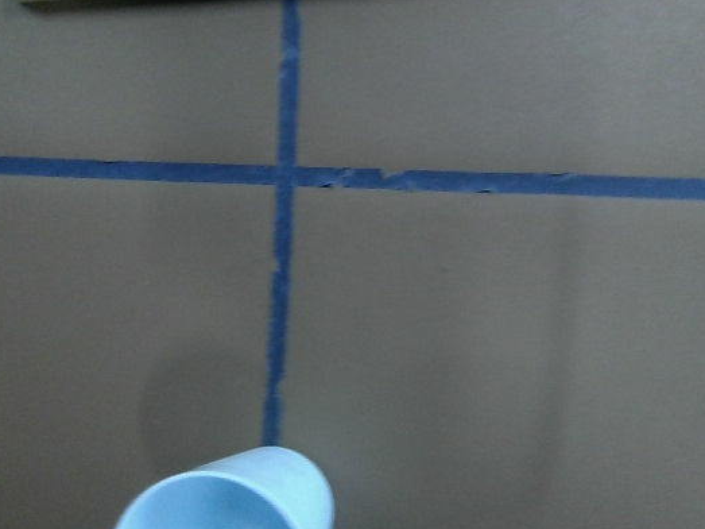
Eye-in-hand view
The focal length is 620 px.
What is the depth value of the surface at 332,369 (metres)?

0.302 m or so.

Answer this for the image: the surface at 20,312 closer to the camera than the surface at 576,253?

nope

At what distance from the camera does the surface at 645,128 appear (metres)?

Estimated at 0.280 m.

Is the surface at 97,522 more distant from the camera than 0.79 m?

nope

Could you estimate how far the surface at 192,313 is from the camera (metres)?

Somewhere near 0.316 m.

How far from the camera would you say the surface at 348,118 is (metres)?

0.306 m or so.

